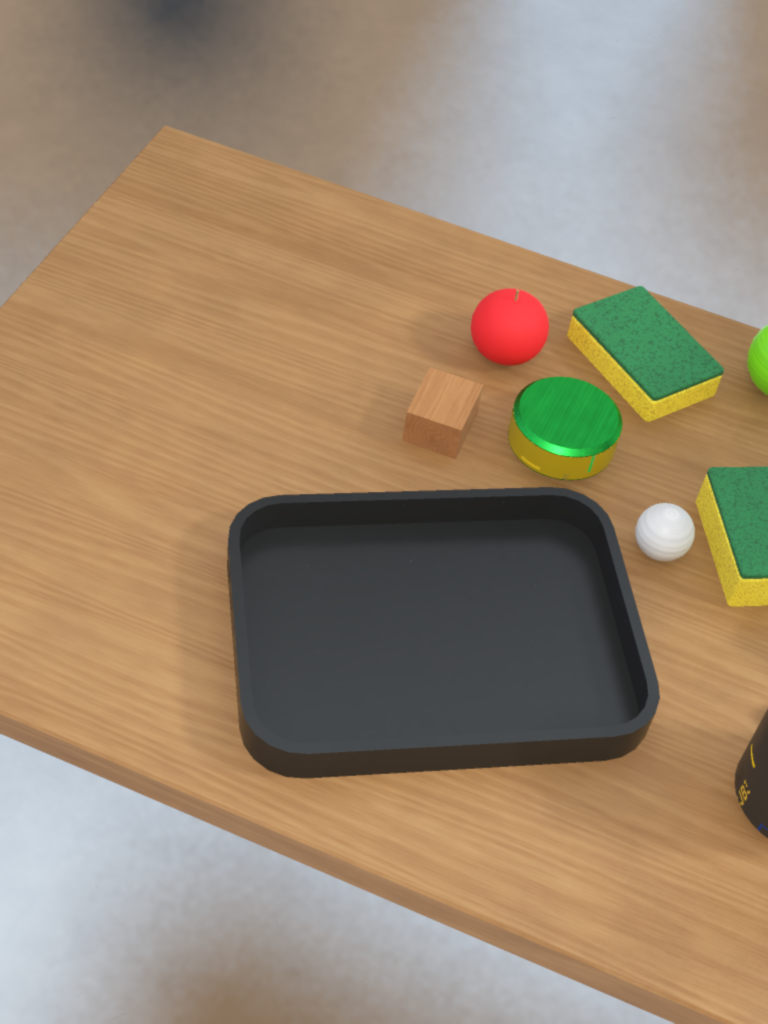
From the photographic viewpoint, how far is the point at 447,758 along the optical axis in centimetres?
97.8

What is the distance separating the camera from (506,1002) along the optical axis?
5.385ft

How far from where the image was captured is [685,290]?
243.8 cm

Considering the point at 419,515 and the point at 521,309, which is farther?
the point at 521,309

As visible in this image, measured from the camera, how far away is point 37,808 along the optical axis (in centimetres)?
173.4

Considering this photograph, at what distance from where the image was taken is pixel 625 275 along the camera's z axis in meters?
2.447

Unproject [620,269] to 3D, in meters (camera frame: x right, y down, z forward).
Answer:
(0.382, -0.392, 2.456)

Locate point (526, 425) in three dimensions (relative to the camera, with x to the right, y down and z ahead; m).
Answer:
(0.108, -0.066, 1.151)

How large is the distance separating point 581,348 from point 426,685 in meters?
0.367

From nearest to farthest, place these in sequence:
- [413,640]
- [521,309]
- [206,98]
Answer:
[413,640] → [521,309] → [206,98]

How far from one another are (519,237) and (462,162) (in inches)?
8.15

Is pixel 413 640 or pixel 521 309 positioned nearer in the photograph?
pixel 413 640

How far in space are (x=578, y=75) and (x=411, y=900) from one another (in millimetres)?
2160

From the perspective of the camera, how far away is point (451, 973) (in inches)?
65.21

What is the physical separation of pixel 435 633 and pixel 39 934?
0.801 m

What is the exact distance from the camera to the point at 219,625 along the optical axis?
1.046 metres

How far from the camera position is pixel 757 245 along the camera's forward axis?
2532 mm
